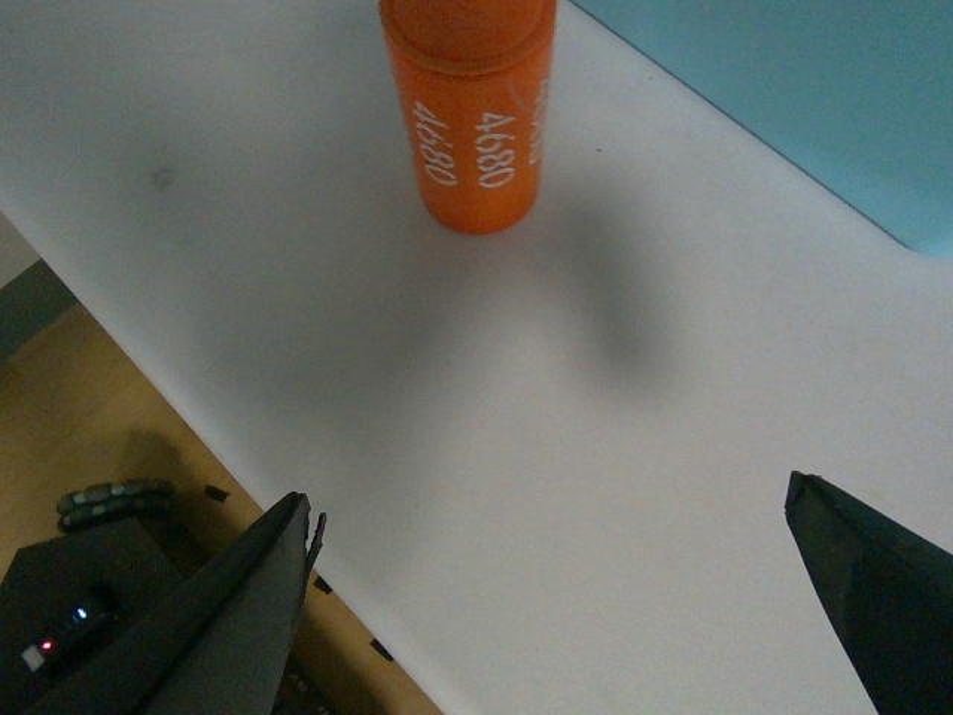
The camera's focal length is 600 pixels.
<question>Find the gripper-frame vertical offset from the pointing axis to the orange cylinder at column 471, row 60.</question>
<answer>6.2 centimetres up</answer>
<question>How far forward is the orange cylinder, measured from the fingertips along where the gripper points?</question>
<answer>about 9.4 centimetres</answer>
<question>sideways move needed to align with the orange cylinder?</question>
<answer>1.0 centimetres to the left</answer>
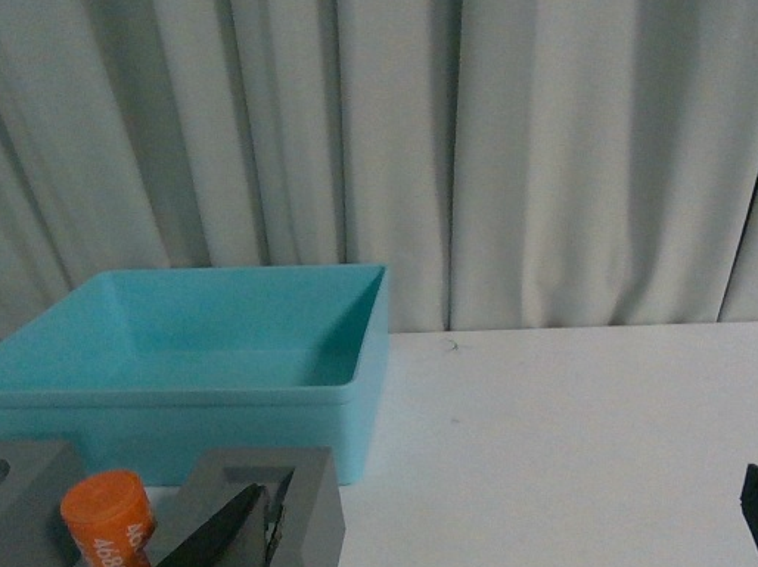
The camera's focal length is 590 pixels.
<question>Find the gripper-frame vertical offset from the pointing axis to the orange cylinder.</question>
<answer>18.9 centimetres down</answer>
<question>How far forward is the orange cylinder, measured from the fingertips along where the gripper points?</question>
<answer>about 18.3 centimetres</answer>
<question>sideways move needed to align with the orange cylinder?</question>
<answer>21.0 centimetres to the left</answer>
